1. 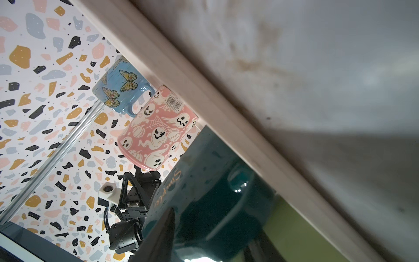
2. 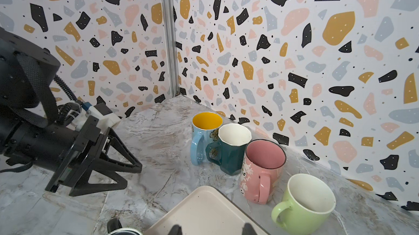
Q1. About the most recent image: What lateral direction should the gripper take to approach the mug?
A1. Right.

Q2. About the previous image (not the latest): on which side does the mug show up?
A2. Left.

